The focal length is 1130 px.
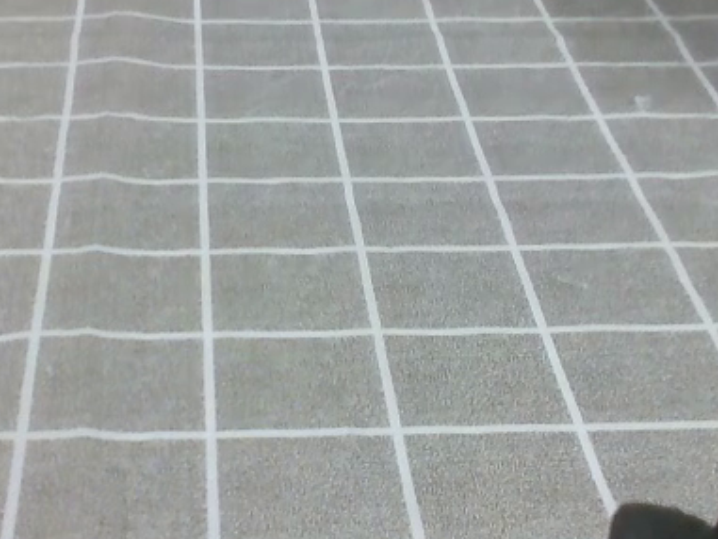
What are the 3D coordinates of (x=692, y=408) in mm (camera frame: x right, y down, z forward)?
(86, 36, 303)

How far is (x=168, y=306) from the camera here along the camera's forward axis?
32.2 cm

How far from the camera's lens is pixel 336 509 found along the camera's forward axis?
10.53 inches

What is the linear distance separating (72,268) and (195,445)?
0.082 meters

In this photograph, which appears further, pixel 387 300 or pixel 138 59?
pixel 138 59

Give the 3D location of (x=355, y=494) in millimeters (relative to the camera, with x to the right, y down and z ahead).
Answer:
(-1, 54, 272)

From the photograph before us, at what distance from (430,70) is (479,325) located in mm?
146

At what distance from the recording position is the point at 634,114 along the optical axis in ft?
1.382

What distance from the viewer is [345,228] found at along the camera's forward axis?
0.356m

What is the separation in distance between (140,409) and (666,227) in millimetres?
178

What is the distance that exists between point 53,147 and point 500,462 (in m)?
0.193

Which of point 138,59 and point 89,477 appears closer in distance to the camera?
point 89,477

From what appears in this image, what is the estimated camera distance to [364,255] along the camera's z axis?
0.347m

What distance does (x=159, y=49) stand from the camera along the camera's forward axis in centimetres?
44.1

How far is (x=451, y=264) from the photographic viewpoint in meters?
0.346

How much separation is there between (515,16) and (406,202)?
0.142 meters

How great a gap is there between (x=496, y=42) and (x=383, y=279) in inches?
6.24

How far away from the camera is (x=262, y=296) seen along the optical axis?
328 mm

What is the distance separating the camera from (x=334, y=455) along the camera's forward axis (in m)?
0.281

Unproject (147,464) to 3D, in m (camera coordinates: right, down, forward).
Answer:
(-0.052, 0.048, 0.274)

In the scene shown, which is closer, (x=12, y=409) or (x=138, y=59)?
(x=12, y=409)
